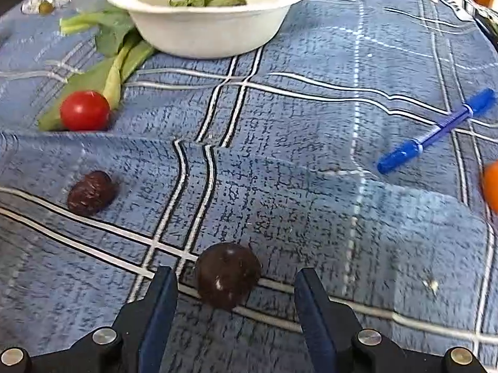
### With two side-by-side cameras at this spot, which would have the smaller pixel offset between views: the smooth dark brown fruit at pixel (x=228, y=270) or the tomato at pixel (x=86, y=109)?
The tomato

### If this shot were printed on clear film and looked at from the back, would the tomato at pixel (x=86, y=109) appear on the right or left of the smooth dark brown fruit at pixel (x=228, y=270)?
Right

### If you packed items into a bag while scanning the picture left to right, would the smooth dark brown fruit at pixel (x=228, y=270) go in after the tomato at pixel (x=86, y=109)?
Yes

